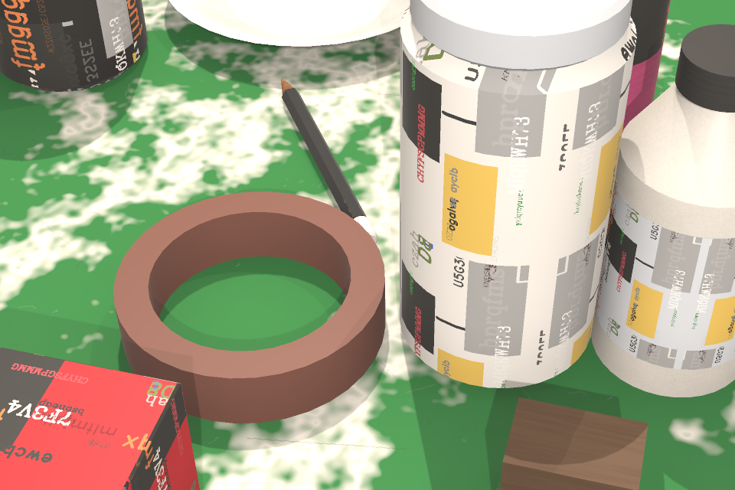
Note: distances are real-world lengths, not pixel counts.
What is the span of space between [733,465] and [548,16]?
17.4 centimetres

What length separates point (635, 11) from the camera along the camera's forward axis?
1.363ft

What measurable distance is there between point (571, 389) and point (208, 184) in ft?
0.620

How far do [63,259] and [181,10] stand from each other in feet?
0.547

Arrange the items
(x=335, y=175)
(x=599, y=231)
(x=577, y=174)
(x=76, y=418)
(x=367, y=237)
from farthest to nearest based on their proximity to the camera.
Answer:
(x=335, y=175), (x=367, y=237), (x=599, y=231), (x=577, y=174), (x=76, y=418)

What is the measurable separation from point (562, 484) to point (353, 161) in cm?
21.7

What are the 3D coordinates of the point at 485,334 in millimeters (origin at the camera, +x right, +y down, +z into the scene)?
(41, 31, 416)

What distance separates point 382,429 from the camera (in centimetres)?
42.8

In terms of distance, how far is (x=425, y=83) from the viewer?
14.33 inches

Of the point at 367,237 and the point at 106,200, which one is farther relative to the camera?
the point at 106,200

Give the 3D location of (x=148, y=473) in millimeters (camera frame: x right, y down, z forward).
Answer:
(-63, 65, 345)

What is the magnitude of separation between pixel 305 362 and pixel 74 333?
103 mm

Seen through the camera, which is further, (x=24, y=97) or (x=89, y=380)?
(x=24, y=97)

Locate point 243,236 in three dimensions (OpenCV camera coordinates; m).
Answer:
(-0.050, -0.003, 0.489)

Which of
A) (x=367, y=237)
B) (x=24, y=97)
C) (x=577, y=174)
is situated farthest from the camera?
(x=24, y=97)

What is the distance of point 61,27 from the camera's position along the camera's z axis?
558mm

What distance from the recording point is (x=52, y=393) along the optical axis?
14.00 inches

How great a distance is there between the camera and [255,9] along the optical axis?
0.635 meters

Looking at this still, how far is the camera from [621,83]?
1.195 feet

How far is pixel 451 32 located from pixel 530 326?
115 millimetres

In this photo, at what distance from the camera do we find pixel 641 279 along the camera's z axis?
1.342 feet

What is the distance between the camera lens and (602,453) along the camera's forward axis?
371 mm
